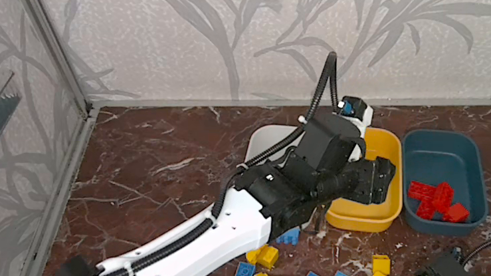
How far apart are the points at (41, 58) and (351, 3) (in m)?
0.70
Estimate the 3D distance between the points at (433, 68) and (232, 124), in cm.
51.3
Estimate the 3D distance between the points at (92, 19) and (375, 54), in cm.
64.9
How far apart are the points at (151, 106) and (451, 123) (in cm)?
75.0
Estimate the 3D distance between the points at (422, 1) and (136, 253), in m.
0.84
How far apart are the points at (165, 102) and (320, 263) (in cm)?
59.7
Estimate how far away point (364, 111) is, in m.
0.70
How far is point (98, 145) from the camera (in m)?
1.15
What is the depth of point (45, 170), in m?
1.11
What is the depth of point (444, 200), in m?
1.00
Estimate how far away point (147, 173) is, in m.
1.10
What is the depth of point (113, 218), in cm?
102.7
